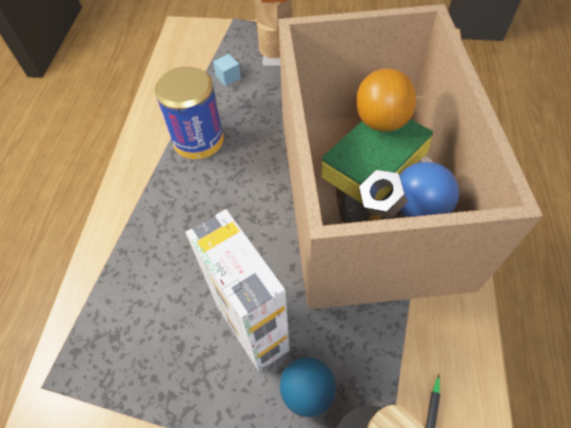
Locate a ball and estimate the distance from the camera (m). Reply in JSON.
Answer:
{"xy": [429, 190], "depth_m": 0.464}

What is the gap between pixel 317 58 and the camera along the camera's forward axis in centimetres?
58.9

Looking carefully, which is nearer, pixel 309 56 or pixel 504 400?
pixel 504 400

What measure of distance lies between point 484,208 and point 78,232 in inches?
50.51

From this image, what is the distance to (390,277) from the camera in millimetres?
479

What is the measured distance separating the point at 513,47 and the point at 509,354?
124.0 cm

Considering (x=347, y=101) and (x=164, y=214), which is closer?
(x=164, y=214)

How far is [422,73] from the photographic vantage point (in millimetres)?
616

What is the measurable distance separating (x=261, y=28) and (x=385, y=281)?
1.352 feet

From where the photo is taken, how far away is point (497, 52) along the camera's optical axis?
1.820m

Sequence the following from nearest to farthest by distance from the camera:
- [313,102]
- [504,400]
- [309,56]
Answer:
[504,400], [309,56], [313,102]

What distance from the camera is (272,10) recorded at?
0.641 metres

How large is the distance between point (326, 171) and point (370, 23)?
7.62 inches

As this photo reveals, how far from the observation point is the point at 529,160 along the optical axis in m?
1.536

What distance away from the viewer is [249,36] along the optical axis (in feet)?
2.614

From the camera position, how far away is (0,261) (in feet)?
4.548

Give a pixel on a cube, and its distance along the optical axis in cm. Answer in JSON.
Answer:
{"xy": [227, 70], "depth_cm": 71.1}

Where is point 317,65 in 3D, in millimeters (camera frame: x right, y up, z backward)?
(42, 193, -599)

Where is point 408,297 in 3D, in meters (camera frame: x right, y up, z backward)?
(0.142, -0.097, -0.535)
